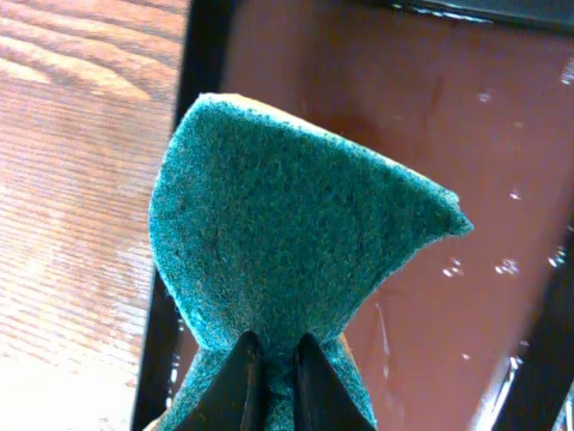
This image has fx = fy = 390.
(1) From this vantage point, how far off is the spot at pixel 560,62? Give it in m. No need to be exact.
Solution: 0.17m.
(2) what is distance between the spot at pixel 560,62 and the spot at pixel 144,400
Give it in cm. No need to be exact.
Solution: About 25cm, straight-line.
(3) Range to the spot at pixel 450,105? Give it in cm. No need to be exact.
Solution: The camera is 18cm from the spot at pixel 450,105.
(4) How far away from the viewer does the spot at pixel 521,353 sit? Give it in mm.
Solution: The spot at pixel 521,353 sits about 191mm away.
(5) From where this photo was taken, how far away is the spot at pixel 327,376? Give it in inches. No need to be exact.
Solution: Roughly 3in.
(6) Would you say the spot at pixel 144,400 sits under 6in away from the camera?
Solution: nope
